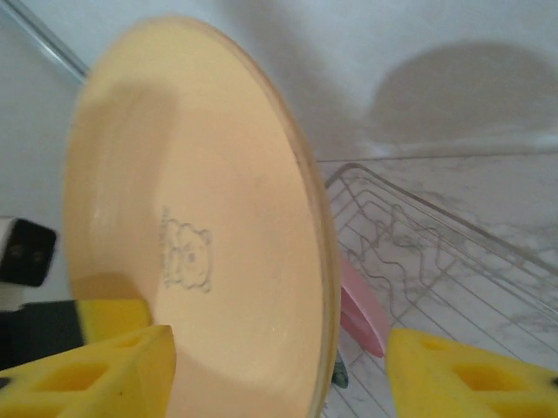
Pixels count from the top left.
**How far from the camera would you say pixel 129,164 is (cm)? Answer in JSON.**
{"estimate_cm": 18.9}

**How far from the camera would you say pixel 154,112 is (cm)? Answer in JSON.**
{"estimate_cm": 16.1}

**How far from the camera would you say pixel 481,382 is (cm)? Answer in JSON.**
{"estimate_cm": 7.1}

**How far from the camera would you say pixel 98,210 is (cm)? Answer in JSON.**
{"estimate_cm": 20.9}

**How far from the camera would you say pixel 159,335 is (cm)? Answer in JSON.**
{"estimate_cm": 8.4}

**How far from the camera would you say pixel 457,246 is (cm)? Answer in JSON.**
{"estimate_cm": 49.2}

